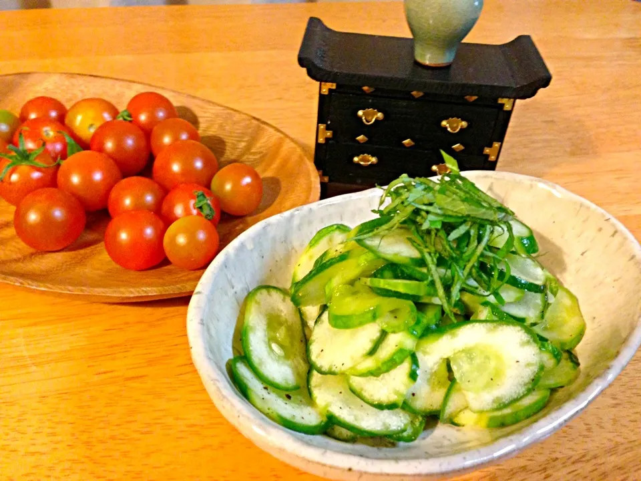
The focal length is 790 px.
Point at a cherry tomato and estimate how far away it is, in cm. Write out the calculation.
Pixel: (49, 219)
Edges: (13, 222), (86, 217)
Apparent size = √((86 − 13)² + (222 − 217)²) = 73 px
True size ≈ 3.0 cm
Distance = focal length × true size / apparent size = 790 × 3.0 / 73 = 32.5 cm
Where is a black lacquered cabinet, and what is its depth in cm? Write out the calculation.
Pixel: (410, 105)
Edges: (318, 115), (549, 81)
Apparent size = √((549 − 318)² + (115 − 81)²) = 233 px
True size ≈ 10.9 cm
Distance = focal length × true size / apparent size = 790 × 10.9 / 233 = 37.0 cm
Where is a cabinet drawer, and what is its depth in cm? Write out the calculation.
Pixel: (410, 122)
Edges: (328, 117), (493, 129)
Apparent size = √((493 − 328)² + (129 − 117)²) = 165 px
True size ≈ 7.8 cm
Distance = focal length × true size / apparent size = 790 × 7.8 / 165 = 37.3 cm
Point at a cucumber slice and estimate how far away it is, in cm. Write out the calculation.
Pixel: (484, 361)
Edges: (416, 353), (541, 367)
Apparent size = √((541 − 416)² + (367 − 353)²) = 126 px
True size ≈ 4.0 cm
Distance = focal length × true size / apparent size = 790 × 4.0 / 126 = 25.1 cm
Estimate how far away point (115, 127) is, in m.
0.373
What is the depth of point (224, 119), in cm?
41.0
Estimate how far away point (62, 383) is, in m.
0.290
